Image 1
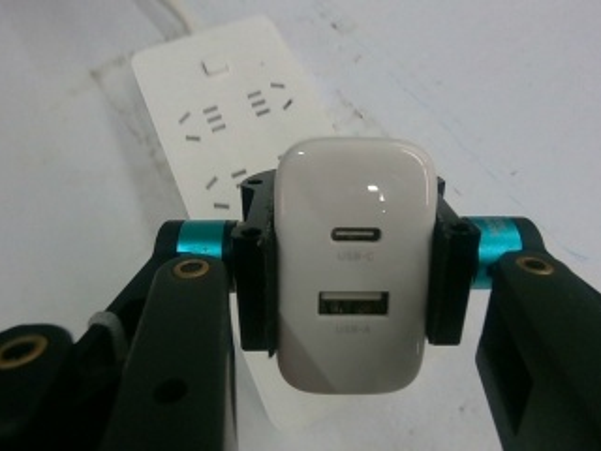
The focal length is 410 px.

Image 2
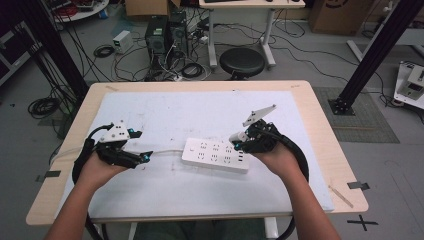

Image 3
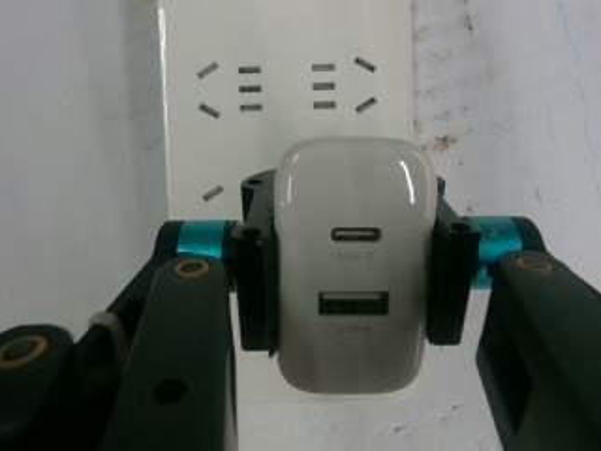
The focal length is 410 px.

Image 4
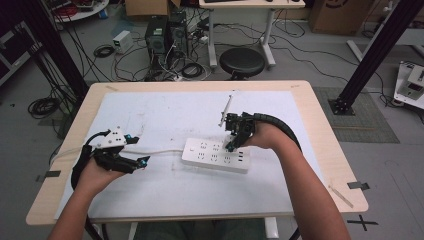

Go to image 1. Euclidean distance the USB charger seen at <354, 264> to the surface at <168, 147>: 6.0 inches
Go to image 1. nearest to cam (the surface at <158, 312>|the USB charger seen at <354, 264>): The surface at <158, 312>
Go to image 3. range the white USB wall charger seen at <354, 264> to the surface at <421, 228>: 0.7 inches
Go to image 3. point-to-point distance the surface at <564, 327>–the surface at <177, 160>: 4.8 inches
